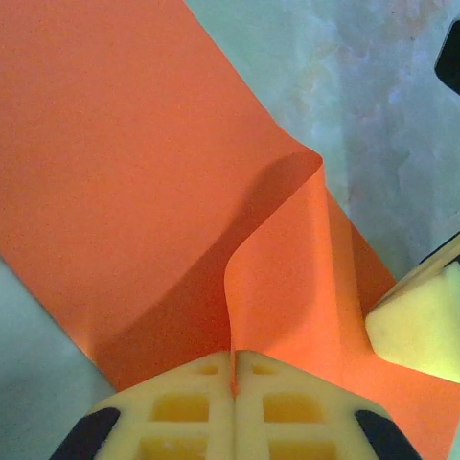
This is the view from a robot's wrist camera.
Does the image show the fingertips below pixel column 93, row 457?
No.

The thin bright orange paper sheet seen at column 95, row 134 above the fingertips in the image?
Yes.

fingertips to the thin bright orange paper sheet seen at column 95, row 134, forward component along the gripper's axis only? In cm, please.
It's 3.2 cm.

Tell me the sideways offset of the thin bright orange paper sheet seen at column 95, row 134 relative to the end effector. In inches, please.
Looks like 1.5 in to the left.

